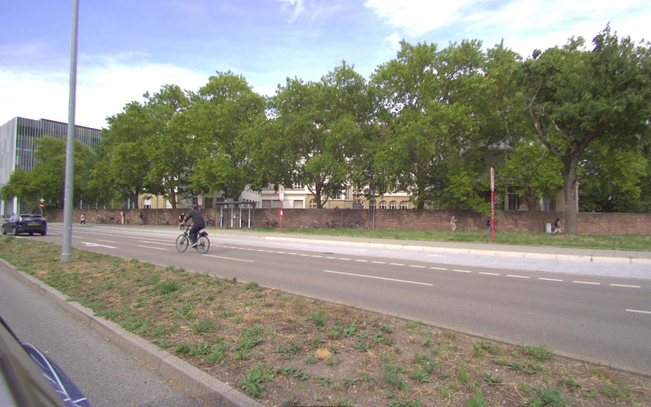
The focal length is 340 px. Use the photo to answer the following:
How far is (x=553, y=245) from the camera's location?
48.5 ft

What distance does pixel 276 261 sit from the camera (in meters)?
11.9

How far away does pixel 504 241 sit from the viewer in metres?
16.9

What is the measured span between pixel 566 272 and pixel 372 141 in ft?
94.8

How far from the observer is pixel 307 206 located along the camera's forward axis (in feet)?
231

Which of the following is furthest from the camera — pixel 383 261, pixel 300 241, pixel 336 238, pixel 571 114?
pixel 336 238

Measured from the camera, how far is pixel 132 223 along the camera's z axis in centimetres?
4883

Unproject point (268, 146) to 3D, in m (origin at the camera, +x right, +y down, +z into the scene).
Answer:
(-4.97, -5.19, 32.28)

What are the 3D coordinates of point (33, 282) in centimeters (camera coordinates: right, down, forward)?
(-590, 160, 695)

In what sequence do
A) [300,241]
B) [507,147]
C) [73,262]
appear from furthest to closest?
[507,147] > [300,241] > [73,262]

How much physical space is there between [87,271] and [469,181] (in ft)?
101

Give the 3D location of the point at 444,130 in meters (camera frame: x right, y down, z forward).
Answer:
(10.27, -5.82, 28.06)

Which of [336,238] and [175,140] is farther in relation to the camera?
[175,140]

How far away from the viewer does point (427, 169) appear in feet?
123

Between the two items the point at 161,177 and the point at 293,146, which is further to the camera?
the point at 161,177

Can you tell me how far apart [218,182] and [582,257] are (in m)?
30.8

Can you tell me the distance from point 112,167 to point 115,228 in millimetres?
7495

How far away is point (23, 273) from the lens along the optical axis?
25.7 feet

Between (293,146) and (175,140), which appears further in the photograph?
(175,140)

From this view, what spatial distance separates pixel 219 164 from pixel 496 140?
3073cm

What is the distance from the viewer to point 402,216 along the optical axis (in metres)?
35.8

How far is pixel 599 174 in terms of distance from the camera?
33.2m

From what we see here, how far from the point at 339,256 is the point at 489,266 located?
582 centimetres
